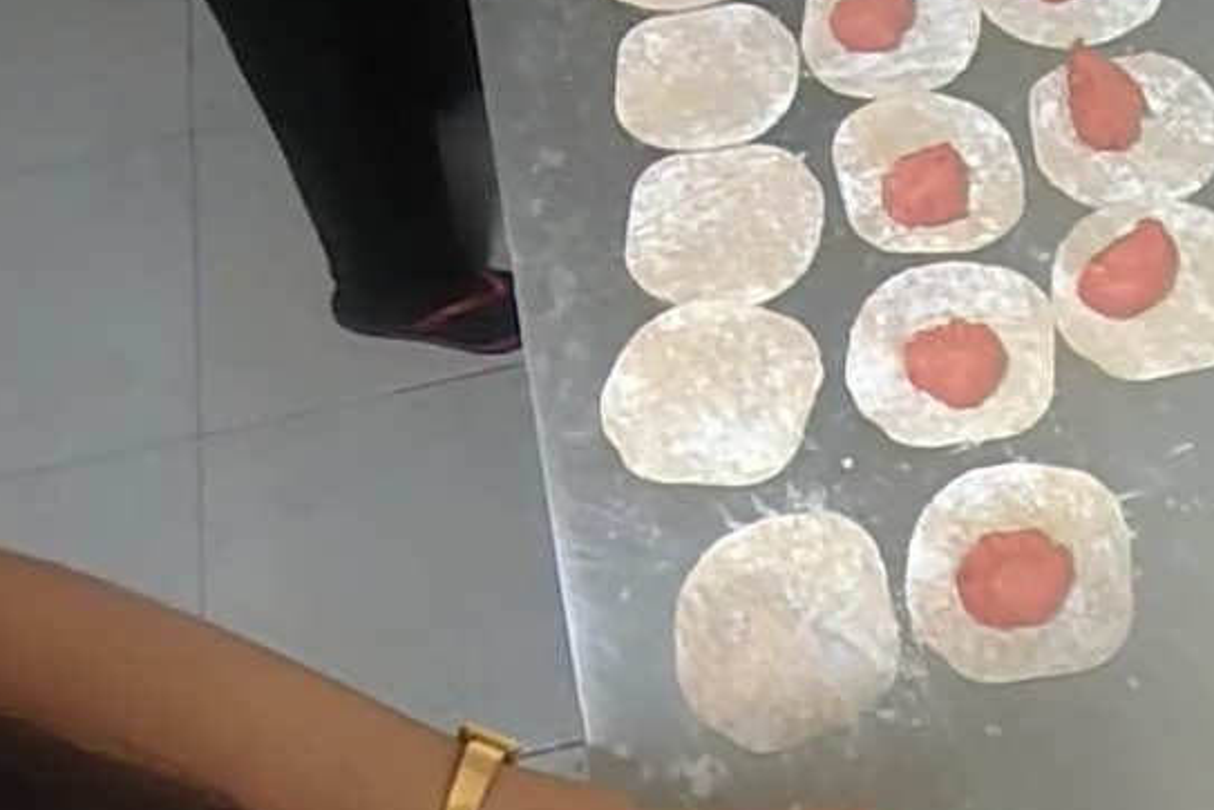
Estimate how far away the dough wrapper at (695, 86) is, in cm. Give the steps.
Opposite edges: (615, 77), (800, 77)
Physical span: about 8.8 cm
Span in pixels = 800 - 615 = 185 px
Focal length: about 1330 px
Depth = focal length * physical span / span in pixels = 1330 * 8.8 / 185 = 63.3 cm
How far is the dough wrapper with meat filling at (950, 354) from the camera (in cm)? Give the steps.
Opposite edges: (845, 354), (1055, 354)
Physical span: about 8.7 cm
Span in pixels = 1055 - 845 = 210 px
Depth = focal length * physical span / span in pixels = 1330 * 8.7 / 210 = 55.1 cm
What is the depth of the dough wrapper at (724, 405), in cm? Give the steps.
Opposite edges: (600, 394), (819, 393)
Physical span: about 9.1 cm
Span in pixels = sqrt((819 - 600)^2 + (394 - 393)^2) = 219 px
Depth = focal length * physical span / span in pixels = 1330 * 9.1 / 219 = 55.3 cm
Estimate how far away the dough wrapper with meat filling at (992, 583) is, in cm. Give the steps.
Opposite edges: (905, 572), (1134, 572)
Physical span: about 8.7 cm
Span in pixels = 1134 - 905 = 229 px
Depth = focal length * physical span / span in pixels = 1330 * 8.7 / 229 = 50.5 cm
